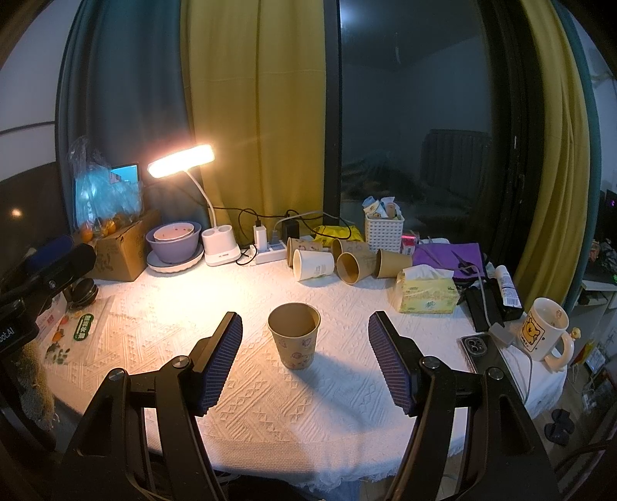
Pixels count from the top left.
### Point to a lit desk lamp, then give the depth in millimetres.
column 181, row 161, 428 mm

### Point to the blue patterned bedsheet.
I can't find the blue patterned bedsheet in this picture.

